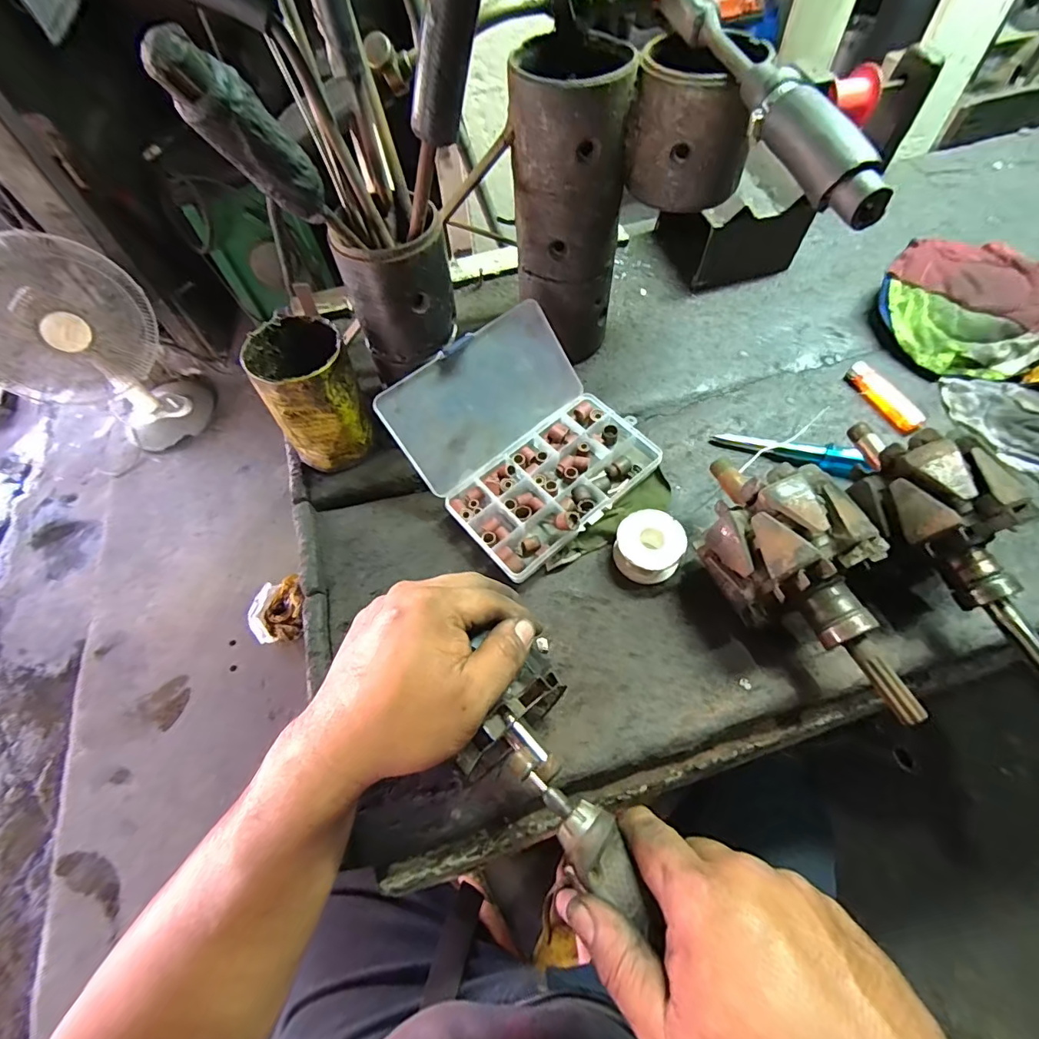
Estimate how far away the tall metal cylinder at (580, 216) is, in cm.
43.4
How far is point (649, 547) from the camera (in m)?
0.384
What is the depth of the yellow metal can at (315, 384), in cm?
42.2
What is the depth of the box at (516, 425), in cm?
41.9
